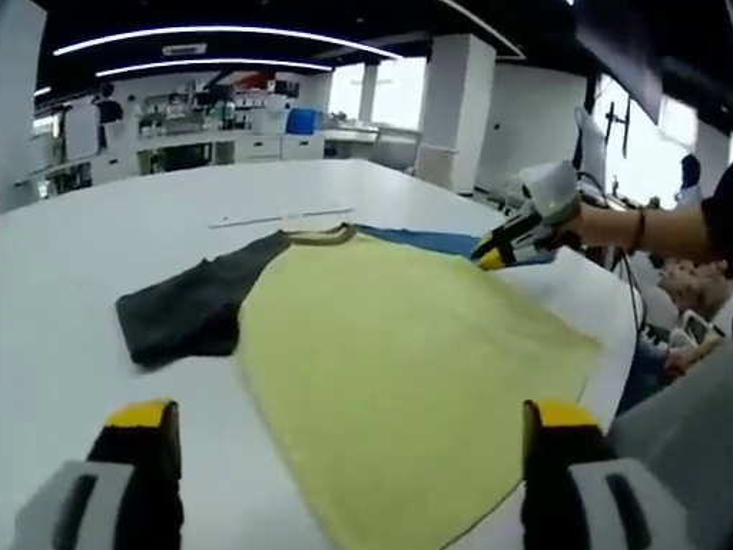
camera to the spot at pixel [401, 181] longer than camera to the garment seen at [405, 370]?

yes

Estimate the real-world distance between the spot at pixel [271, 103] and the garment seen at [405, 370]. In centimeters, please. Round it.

265 cm

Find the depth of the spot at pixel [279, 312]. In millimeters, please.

288 mm

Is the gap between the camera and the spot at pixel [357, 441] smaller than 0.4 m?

yes

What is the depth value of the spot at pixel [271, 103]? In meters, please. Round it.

2.22 m

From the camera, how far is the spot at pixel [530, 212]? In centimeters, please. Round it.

39 cm

